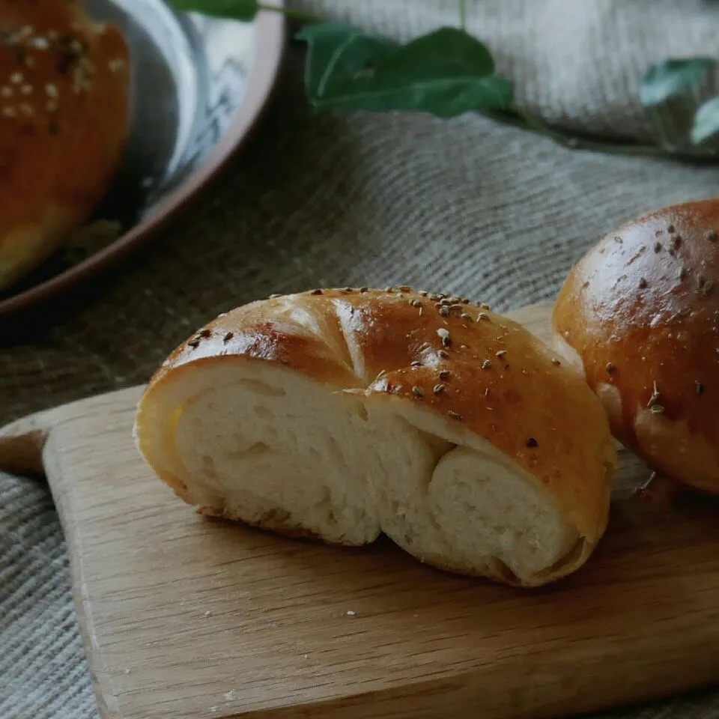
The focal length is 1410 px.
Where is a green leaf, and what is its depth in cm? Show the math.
Pixel: (414, 77)
Opposite edges: (309, 80), (507, 80)
Size in the image = 507 - 309 = 198 px
Actual size ≈ 5.4 cm
Distance = focal length × actual size / size in the image = 1410 × 5.4 / 198 = 38.5 cm
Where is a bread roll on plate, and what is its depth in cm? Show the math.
Pixel: (386, 429)
Opposite edges: (150, 384), (611, 474)
Size in the image = √((611 - 150)² + (474 - 384)²) = 470 px
Actual size ≈ 9.7 cm
Distance = focal length × actual size / size in the image = 1410 × 9.7 / 470 = 29.1 cm
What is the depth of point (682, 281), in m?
0.292
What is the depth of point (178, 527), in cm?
31.5
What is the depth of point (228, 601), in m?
0.297
